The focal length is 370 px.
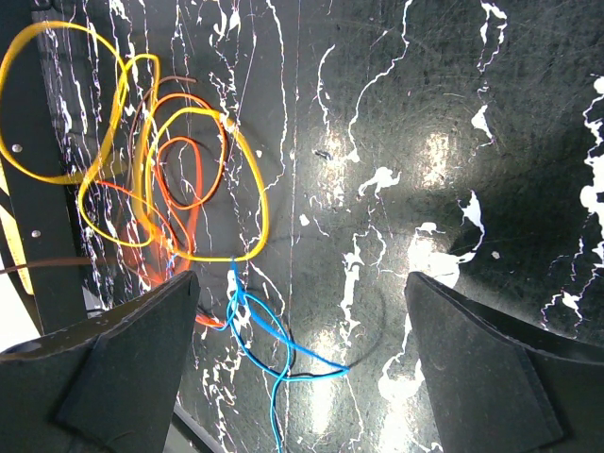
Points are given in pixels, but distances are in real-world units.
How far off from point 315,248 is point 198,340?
18.3 centimetres

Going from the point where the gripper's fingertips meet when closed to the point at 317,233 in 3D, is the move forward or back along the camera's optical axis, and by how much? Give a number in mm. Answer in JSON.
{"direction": "forward", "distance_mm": 52}

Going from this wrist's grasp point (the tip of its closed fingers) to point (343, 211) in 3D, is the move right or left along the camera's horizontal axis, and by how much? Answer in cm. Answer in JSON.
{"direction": "right", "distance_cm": 2.1}

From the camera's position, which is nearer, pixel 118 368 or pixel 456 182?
pixel 118 368

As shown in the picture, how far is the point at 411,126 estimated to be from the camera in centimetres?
15.2

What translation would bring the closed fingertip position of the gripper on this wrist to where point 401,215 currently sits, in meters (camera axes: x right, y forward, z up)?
(0.045, 0.016, 0.026)

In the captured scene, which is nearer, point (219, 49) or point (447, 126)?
point (447, 126)

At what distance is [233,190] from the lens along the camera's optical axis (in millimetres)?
242

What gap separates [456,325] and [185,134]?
0.23 m

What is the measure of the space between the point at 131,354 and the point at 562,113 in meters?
0.15

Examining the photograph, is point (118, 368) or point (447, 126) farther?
point (447, 126)

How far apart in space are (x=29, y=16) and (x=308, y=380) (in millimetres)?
420

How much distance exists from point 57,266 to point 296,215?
370 millimetres

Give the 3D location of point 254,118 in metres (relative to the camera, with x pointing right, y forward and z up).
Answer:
(-0.030, 0.212, 0.064)

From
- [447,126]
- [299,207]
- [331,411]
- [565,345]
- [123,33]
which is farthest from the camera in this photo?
[123,33]

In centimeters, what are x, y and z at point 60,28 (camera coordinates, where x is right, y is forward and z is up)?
(-24.4, 36.4, 20.1)

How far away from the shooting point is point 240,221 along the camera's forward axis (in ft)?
0.80

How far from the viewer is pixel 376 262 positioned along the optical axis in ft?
0.59

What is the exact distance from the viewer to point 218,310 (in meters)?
0.29

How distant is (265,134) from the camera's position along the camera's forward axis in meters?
0.21

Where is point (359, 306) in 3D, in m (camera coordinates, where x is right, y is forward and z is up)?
(0.028, 0.194, -0.040)

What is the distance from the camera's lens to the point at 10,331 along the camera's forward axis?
695 millimetres

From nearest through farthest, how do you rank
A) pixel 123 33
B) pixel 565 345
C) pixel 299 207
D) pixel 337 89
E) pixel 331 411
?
pixel 565 345, pixel 337 89, pixel 299 207, pixel 331 411, pixel 123 33

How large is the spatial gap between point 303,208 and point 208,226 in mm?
99

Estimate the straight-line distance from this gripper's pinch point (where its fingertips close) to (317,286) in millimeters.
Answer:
64

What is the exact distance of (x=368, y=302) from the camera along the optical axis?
190 mm

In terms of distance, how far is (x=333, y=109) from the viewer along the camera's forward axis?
0.574 ft
